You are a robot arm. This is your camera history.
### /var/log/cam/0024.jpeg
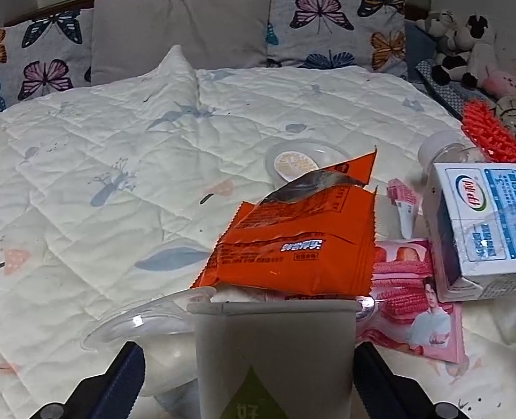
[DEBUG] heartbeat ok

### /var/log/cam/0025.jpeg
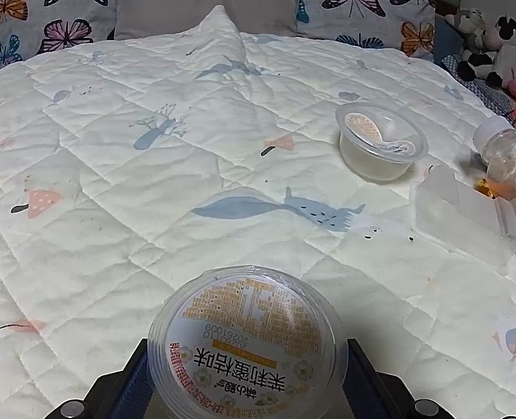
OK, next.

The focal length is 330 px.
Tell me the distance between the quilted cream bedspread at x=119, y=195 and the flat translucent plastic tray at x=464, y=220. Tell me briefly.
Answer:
Around 23.5 centimetres.
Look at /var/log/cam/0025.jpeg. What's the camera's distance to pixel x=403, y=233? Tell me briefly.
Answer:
Maybe 19.0 centimetres.
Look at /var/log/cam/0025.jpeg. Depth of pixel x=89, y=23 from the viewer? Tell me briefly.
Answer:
It's 82.9 centimetres away.
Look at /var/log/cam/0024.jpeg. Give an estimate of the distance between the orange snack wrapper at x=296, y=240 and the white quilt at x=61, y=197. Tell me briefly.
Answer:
21.7 centimetres
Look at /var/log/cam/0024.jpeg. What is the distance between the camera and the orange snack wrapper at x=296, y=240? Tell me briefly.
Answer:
I'd say 14.8 centimetres.
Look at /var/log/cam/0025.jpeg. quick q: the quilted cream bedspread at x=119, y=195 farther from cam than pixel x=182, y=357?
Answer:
Yes.
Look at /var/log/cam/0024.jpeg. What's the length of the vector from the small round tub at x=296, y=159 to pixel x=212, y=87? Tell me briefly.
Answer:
Best guess: 22.2 centimetres.
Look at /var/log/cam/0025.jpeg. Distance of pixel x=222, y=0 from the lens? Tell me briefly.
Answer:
Depth: 86.5 centimetres.
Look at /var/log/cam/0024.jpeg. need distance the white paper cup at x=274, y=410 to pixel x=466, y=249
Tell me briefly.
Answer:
Best guess: 10.7 centimetres.
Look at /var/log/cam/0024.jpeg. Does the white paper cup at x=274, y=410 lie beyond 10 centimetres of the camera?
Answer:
No.
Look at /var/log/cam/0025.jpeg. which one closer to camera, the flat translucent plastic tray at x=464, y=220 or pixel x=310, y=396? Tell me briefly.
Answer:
The closer one is pixel x=310, y=396.
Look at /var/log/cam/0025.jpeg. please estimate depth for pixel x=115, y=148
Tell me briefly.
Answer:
It's 22.5 centimetres away.
